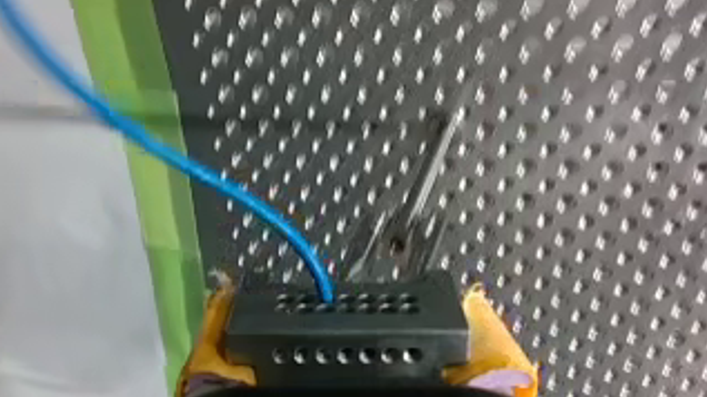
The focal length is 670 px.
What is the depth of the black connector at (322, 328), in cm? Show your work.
Actual span ≈ 4.0 cm
Edge pixels: (228, 330), (467, 327)
Span in pixels = √((467 − 228)² + (330 − 327)²) = 239 px
Distance = focal length × actual span ÷ span in pixels = 670 × 4.0 ÷ 239 = 11.2 cm
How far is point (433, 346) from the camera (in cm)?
11.1
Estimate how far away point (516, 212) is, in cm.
35.5
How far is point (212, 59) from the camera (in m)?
0.362
